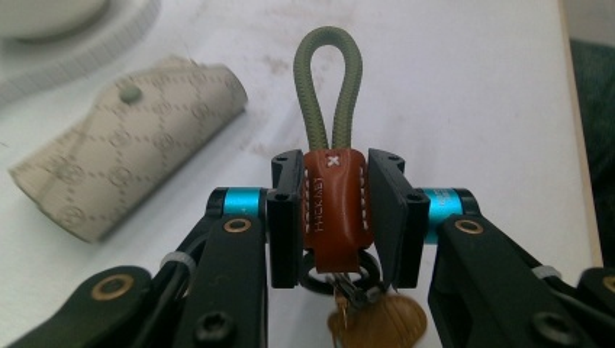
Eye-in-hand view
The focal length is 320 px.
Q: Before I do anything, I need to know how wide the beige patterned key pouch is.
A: about 5.2 cm
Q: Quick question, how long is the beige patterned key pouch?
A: about 10.2 cm
